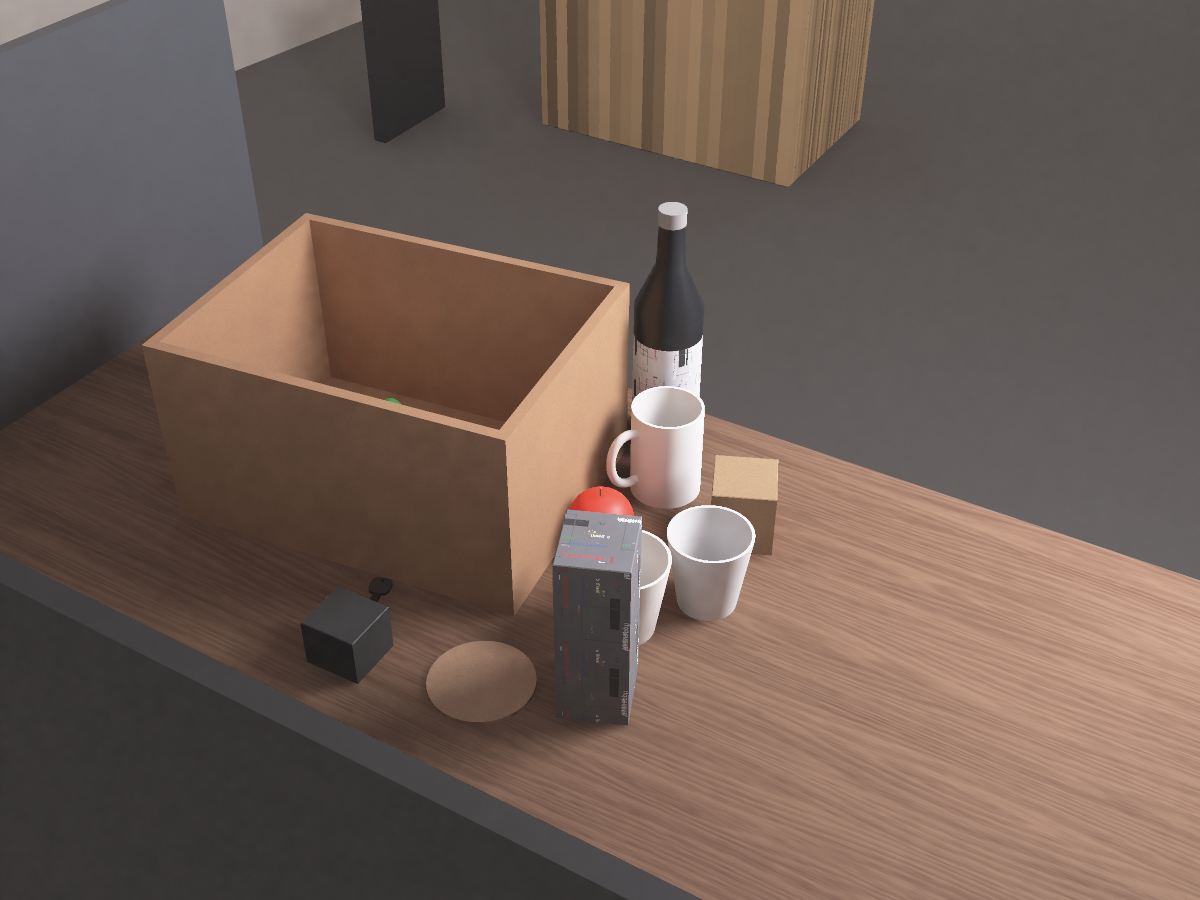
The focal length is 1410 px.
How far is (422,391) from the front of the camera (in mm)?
1683

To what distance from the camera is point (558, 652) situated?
4.084ft

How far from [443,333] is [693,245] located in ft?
6.735

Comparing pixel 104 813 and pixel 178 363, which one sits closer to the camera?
pixel 104 813

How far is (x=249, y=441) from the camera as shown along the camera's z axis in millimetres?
1411

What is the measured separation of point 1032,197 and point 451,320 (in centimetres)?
263.1

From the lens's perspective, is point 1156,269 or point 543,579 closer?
point 543,579

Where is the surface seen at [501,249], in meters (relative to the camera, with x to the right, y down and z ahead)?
(-0.250, -0.509, 3.570)

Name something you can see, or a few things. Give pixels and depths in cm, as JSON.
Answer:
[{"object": "mug", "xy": [662, 449], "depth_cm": 148.8}]

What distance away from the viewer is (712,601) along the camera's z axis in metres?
1.376

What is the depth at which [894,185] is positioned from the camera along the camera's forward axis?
12.652 feet

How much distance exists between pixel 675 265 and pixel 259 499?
0.497 meters

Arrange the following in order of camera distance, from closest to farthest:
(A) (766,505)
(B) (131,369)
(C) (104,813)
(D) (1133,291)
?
(C) (104,813)
(A) (766,505)
(B) (131,369)
(D) (1133,291)

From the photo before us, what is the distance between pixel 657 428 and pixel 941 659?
36.9 centimetres

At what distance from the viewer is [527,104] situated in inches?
168.39

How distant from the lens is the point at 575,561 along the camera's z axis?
1.186 meters

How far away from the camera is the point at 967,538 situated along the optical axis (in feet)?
4.917

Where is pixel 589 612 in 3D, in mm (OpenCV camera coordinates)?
(-9, 140, 1209)
